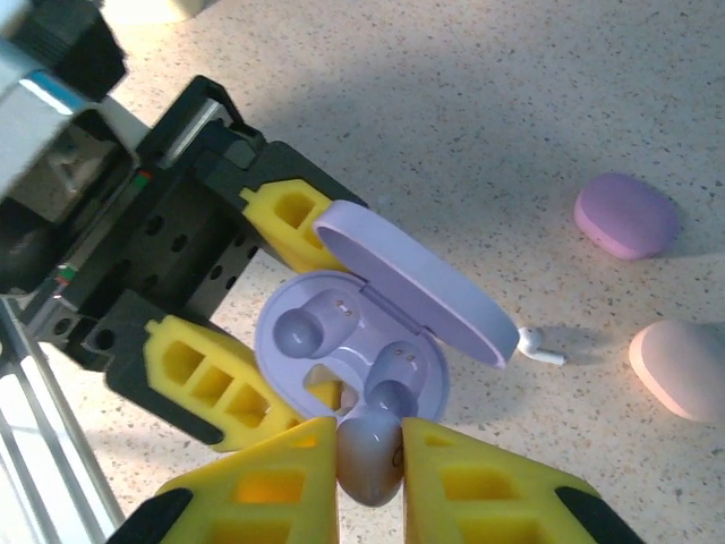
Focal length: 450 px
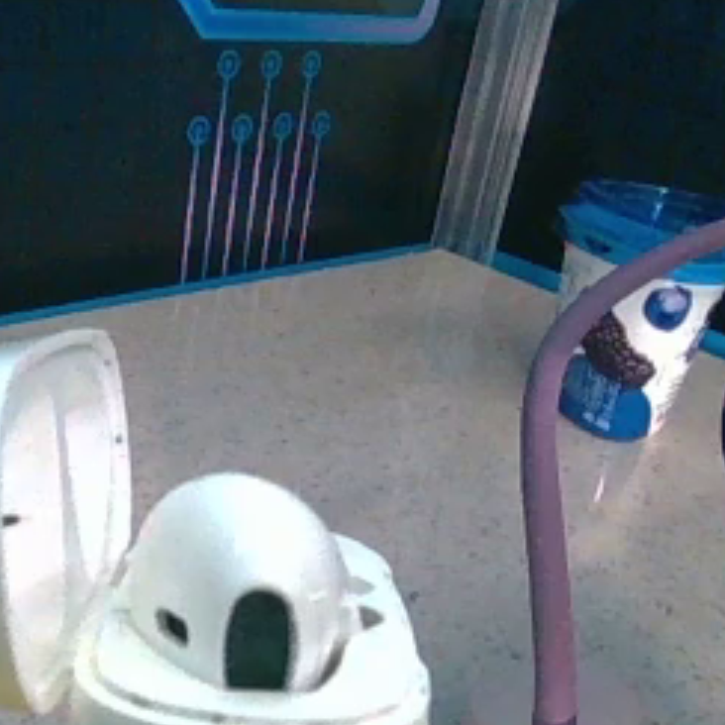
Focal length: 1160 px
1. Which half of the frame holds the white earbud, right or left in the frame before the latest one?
Right
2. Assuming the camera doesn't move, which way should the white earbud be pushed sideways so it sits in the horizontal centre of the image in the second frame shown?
Right
